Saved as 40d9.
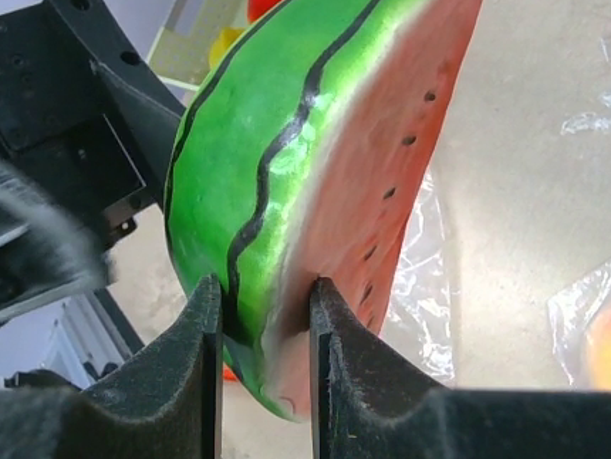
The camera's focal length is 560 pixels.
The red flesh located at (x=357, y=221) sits 14.5 cm from the camera.
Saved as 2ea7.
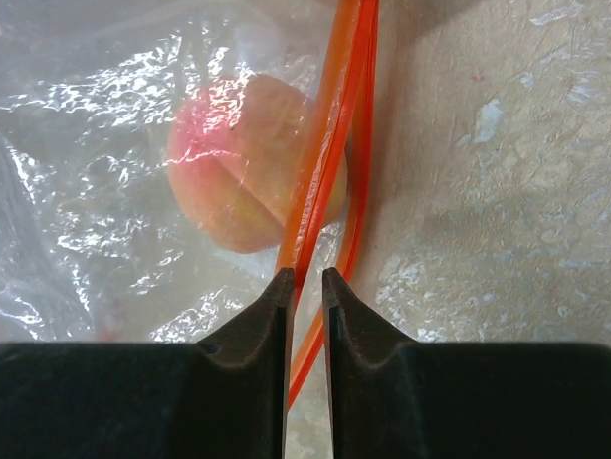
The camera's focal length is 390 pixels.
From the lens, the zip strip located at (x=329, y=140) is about 14.2 cm away.
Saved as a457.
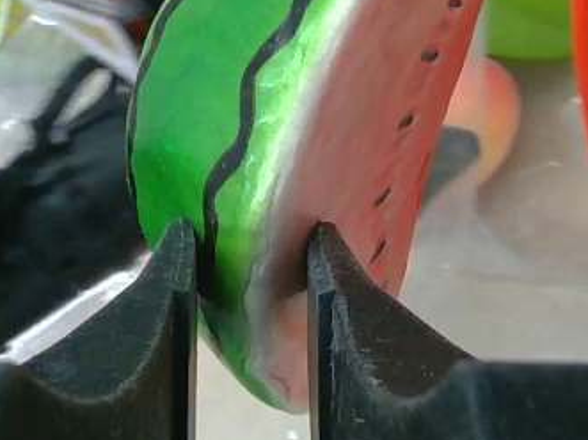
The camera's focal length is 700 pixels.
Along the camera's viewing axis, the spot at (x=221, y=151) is 12.8 cm out.
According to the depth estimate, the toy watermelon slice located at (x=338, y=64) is 11.9 cm from the camera.
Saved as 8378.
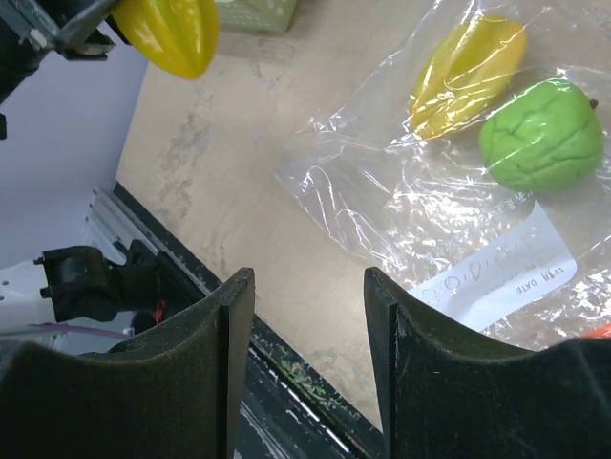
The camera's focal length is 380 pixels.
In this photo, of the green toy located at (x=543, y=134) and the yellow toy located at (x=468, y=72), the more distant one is the yellow toy.
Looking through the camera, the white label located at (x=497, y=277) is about 22.7 cm away.
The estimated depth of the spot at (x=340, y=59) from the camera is 38.7 cm.
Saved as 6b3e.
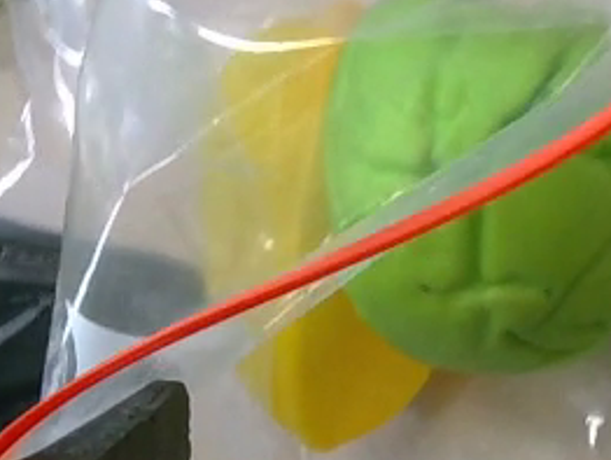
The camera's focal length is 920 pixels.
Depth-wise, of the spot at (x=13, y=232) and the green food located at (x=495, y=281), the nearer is the green food located at (x=495, y=281).
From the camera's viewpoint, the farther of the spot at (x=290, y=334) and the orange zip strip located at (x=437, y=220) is the spot at (x=290, y=334).
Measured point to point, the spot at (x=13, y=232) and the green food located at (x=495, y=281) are 11.3 cm apart.
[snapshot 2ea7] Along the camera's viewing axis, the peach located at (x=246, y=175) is 16.2 cm out.
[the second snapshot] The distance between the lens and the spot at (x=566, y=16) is 12.7 cm.
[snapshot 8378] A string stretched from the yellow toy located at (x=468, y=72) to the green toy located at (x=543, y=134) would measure 7.2 cm.
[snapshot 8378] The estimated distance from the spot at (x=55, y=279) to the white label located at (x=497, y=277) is 45.3 cm.
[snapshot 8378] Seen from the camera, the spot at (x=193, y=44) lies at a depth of 23.1 cm.
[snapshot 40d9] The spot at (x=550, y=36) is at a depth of 39.8 cm.
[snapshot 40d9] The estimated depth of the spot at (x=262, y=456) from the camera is 8.4 cm.
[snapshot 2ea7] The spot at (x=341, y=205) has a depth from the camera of 17.7 cm.
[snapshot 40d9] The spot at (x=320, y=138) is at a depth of 11.7 cm.
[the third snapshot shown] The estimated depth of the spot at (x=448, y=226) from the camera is 34.8 cm.
